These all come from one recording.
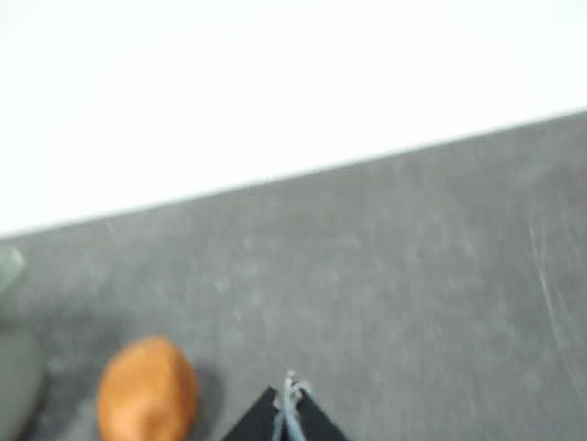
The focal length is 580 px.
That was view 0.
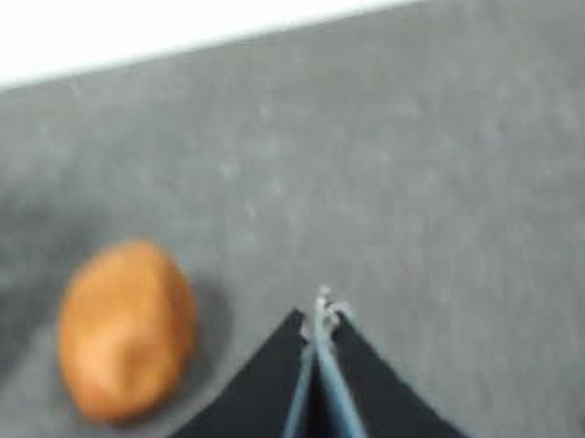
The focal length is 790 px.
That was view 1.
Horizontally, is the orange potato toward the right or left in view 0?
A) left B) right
A) left
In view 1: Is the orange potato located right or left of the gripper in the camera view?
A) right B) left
B) left
